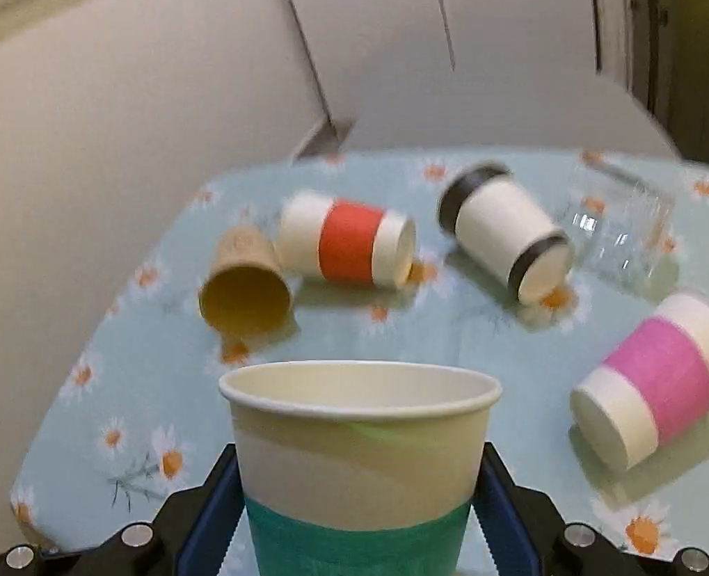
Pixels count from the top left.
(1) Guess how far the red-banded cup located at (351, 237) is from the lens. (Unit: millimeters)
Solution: The camera is 307 millimeters from the red-banded cup located at (351, 237).
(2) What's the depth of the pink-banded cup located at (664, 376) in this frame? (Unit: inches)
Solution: Looks like 6.4 inches.
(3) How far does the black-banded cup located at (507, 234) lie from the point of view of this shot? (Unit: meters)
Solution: It's 0.272 meters away.
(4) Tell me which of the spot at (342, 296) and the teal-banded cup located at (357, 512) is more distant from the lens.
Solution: The spot at (342, 296) is further.
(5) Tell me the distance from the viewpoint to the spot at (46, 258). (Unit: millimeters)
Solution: Its depth is about 605 millimeters.
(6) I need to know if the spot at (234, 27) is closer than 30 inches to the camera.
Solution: No.
